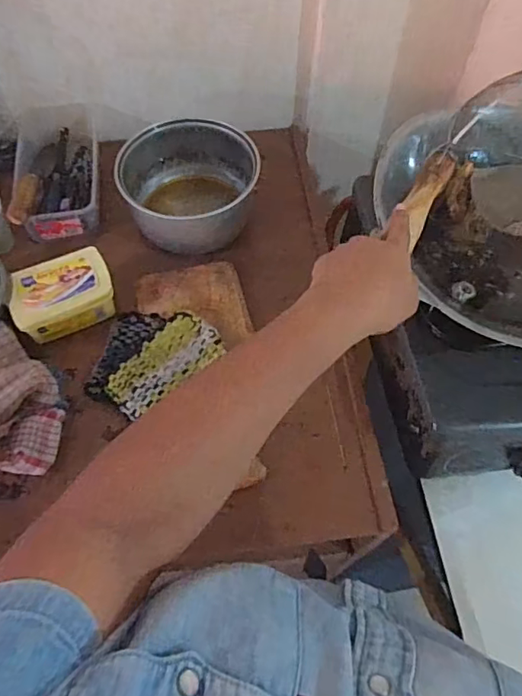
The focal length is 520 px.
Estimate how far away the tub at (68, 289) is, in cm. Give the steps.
Endpoints: (10, 315), (112, 280)
Actual size ≈ 14.8 cm
Apparent size = √((112 - 10)² + (315 - 280)²) = 108 px
Distance from the camera = focal length × actual size / apparent size = 520 × 14.8 / 108 = 71.3 cm
